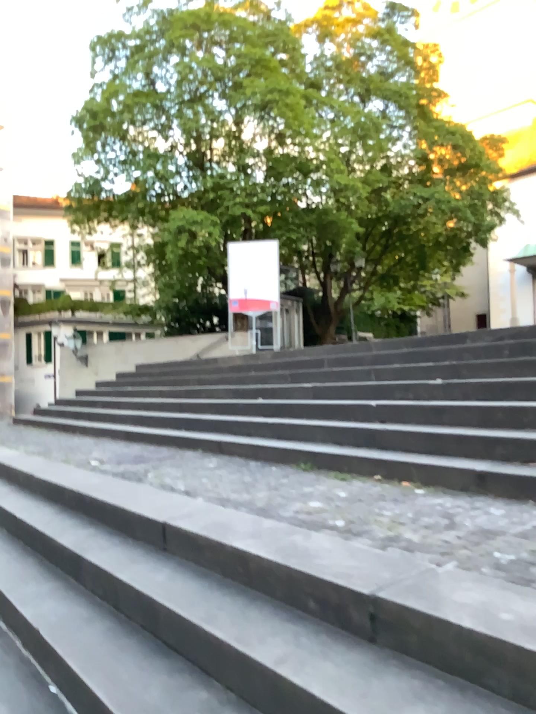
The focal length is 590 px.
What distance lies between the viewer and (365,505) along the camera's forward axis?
2.94 m

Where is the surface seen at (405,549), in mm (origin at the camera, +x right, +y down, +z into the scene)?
(507, 737, 2168)

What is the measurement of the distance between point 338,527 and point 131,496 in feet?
4.44

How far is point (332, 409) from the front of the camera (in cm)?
495

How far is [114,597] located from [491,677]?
63.1 inches

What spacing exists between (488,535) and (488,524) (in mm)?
194

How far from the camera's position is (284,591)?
2082mm

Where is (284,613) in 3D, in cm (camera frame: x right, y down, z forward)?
(6, 91, 203)

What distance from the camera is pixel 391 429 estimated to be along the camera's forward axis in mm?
4219

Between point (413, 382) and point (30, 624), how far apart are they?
10.7ft

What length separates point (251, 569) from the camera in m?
2.21

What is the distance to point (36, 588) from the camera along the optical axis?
2.62 meters

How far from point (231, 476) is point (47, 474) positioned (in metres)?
1.41

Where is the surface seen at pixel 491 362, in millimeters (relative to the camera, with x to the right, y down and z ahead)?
(1664, 99, 4371)

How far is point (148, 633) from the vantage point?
2314mm

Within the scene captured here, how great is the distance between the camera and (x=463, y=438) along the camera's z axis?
145 inches

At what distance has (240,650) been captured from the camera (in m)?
1.81
